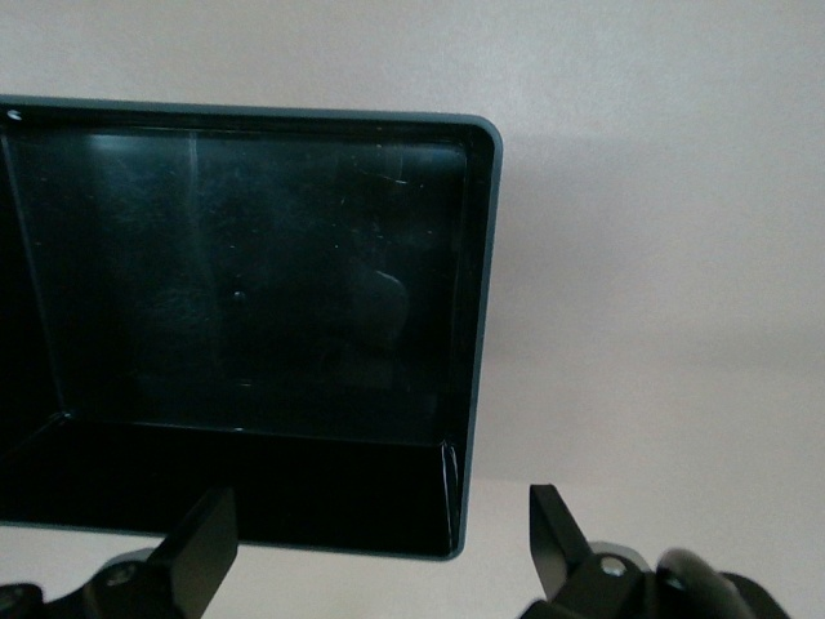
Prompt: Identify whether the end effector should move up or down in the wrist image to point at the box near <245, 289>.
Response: Up

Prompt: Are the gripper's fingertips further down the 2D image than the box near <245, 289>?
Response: Yes

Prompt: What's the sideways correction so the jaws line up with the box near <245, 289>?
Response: Left: 108 millimeters

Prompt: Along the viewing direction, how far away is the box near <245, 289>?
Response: ~354 millimeters

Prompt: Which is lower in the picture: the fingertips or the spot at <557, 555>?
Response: The spot at <557, 555>

